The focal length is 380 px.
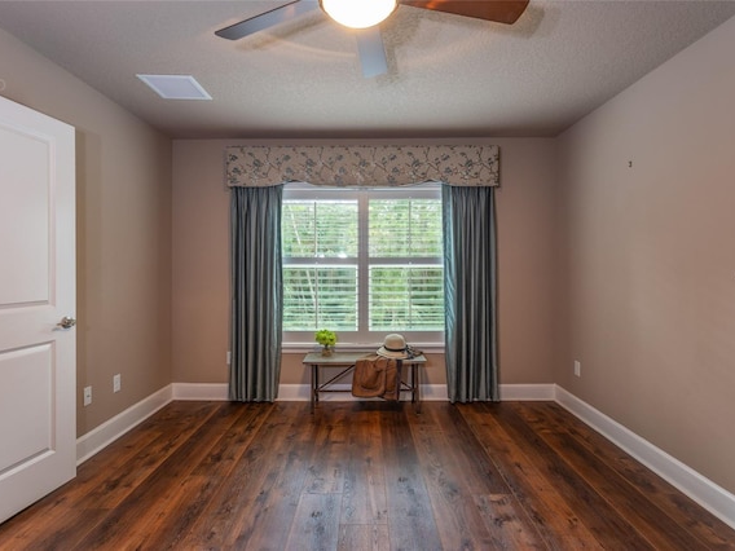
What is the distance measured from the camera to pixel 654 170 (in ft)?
8.06

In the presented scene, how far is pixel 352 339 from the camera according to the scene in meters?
3.79

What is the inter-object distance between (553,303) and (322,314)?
2.24 meters

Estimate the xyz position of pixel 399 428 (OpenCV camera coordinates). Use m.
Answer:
(0.25, 1.22, 3.04)

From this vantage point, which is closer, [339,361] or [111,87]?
[111,87]

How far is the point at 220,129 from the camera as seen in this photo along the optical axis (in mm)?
3436

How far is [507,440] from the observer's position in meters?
2.81

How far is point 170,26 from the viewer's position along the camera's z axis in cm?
198

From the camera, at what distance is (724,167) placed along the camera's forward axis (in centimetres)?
197

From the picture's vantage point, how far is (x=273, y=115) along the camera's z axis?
10.2 ft

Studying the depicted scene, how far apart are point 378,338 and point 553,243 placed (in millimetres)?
1928

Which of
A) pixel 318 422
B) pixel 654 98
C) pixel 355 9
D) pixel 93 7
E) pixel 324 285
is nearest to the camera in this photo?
pixel 355 9

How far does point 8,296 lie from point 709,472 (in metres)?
3.74

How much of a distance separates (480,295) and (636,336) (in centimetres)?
129

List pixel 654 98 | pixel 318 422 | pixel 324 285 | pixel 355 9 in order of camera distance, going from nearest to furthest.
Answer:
pixel 355 9 < pixel 654 98 < pixel 318 422 < pixel 324 285

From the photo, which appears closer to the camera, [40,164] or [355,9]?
[355,9]

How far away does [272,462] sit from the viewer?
2503 millimetres

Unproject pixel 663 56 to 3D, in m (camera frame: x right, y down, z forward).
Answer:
(1.74, -1.30, 2.27)

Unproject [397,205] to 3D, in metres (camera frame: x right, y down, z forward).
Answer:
(0.30, -0.69, 3.78)

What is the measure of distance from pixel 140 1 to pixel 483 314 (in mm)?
3272

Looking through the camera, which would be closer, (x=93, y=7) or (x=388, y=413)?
(x=93, y=7)

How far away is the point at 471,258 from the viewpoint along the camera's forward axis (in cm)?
363

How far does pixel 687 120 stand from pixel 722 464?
1.87m
